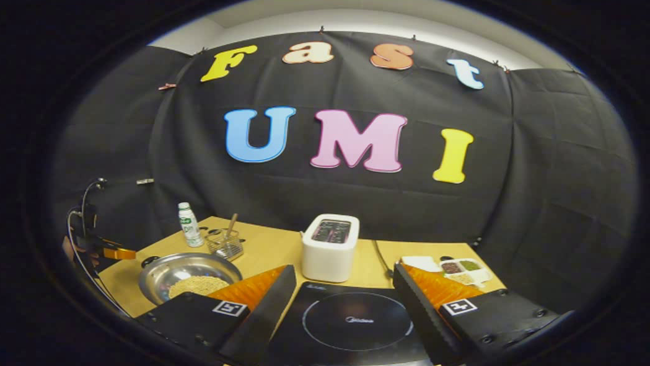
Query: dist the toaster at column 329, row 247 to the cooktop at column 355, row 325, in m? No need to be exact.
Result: I get 0.19m.
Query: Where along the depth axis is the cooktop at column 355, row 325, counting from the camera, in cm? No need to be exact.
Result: 23cm, roughly.
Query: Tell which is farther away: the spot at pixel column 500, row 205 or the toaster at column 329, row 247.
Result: The spot at pixel column 500, row 205 is the more distant one.
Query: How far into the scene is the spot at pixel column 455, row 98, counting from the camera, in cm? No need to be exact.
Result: The depth is 56cm.
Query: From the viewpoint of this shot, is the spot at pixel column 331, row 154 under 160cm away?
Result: yes
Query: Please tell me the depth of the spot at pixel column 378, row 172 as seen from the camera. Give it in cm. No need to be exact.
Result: About 68cm from the camera.
